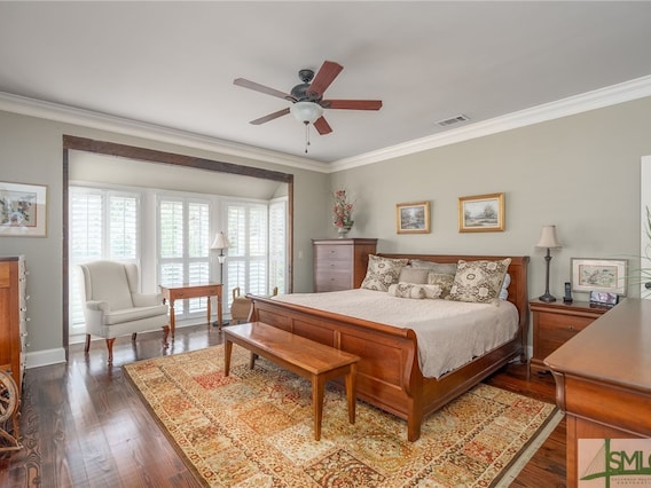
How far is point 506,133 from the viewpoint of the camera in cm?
396

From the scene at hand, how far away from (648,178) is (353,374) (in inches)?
125

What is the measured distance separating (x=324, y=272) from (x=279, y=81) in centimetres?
317

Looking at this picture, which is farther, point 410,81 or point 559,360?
point 410,81

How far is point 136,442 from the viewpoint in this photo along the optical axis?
88.9 inches

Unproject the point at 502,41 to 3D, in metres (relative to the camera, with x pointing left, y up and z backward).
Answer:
(-1.30, 1.48, -2.46)

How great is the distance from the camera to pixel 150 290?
5.28 meters

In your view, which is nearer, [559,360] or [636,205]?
[559,360]

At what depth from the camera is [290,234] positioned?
575 centimetres

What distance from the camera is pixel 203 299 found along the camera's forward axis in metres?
5.89

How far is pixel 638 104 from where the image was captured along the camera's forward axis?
3098mm

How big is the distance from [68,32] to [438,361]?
350 cm

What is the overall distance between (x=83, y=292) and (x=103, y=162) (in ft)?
5.93

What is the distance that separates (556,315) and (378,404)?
201cm

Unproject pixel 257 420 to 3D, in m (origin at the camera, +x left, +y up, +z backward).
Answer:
(0.50, -1.31, -2.50)

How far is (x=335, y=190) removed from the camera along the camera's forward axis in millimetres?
6174

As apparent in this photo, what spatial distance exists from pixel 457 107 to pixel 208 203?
418 cm

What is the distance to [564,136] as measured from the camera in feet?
11.6

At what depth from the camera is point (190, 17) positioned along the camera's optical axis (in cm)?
223

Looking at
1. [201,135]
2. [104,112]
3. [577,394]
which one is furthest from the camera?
[201,135]

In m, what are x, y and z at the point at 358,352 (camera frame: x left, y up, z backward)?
(-0.26, -0.86, -2.67)

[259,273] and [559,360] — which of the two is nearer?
[559,360]

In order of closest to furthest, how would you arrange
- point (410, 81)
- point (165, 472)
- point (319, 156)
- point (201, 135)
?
point (165, 472), point (410, 81), point (201, 135), point (319, 156)
